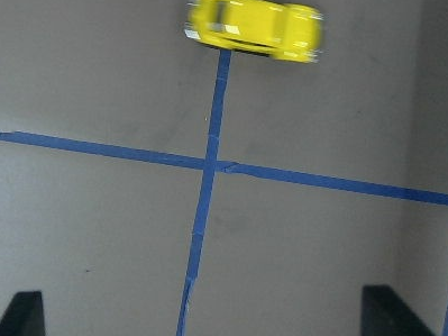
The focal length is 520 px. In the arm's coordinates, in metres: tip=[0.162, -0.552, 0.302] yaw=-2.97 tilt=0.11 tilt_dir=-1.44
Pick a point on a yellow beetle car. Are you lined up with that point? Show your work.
Yellow beetle car: pixel (224, 20)
Spot straight below the gripper: (174, 183)
Error right in the picture ≈ 0.044 m
Error up in the picture ≈ 0.139 m
Picture right, in the arm's axes = (cos(yaw), sin(yaw)) = (cos(-2.97), sin(-2.97)) = (-0.985, -0.171)
Picture up, in the arm's axes = (-sin(yaw), cos(yaw)) = (0.171, -0.985)
Move = error right * picture right + error up * picture up = 0.044 * (-0.985, -0.171) + 0.139 * (0.171, -0.985) = (-0.020, -0.144) m
New position = tip + move = (0.162, -0.552) + (-0.020, -0.144) = (0.142, -0.696) m
Distance to move = sqrt((-0.020)^2 + (-0.144)^2) = 0.145 m
Lined up (within 0.02 m)? 0.145 >= 0.02, so no
